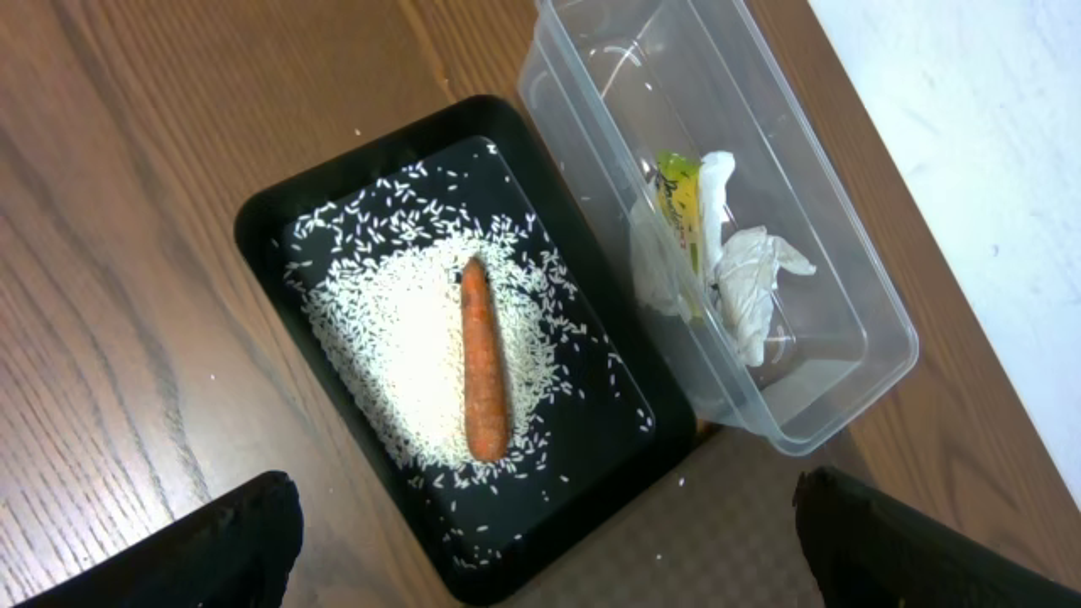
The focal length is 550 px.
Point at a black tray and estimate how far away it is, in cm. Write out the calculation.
Location: (613, 453)
Opposite edges: (361, 148), (589, 531)
Apparent size = √((589 − 361)² + (531 − 148)²) = 446 px
True size ≈ 28.2 cm
Distance from the camera = focal length × true size ÷ apparent size = 550 × 28.2 ÷ 446 = 34.8 cm
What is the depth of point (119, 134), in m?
0.325
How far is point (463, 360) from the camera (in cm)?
36.1
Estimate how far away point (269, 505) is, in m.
0.086
